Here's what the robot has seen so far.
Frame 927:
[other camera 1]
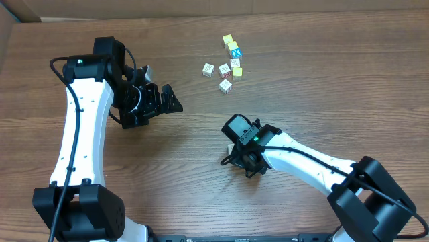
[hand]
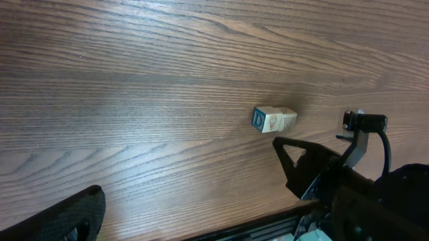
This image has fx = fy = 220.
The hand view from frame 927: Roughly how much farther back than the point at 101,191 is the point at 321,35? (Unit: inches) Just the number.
9
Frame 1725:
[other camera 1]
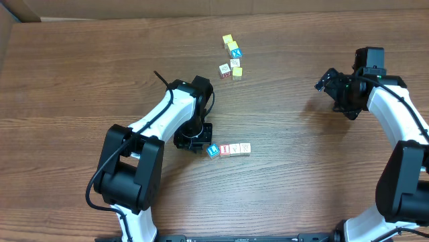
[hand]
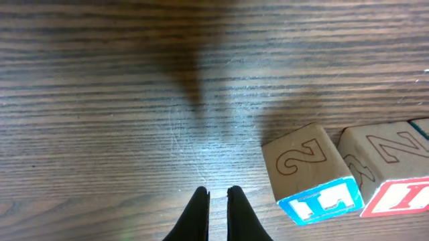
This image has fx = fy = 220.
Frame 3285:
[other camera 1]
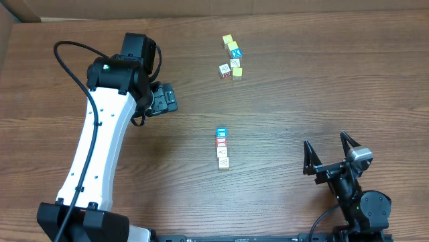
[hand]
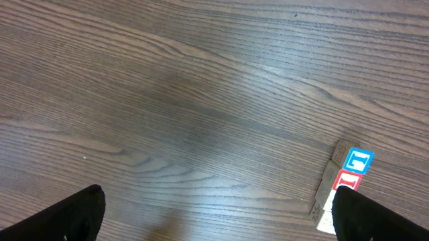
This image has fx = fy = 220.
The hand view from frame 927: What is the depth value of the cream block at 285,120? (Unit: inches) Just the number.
13
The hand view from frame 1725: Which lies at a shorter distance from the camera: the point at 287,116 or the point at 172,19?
point at 172,19
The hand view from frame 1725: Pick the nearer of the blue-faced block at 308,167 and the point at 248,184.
blue-faced block at 308,167
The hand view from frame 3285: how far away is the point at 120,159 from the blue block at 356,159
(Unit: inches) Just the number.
12
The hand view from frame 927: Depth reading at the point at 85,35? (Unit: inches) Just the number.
8
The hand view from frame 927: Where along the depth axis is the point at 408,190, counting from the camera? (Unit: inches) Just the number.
7
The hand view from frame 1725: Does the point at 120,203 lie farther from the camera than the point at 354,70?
yes
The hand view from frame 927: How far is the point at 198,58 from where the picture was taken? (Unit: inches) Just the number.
10
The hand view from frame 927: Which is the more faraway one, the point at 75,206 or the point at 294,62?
point at 294,62
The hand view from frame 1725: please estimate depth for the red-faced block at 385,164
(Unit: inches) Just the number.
3
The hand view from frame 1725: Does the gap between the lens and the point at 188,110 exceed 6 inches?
no
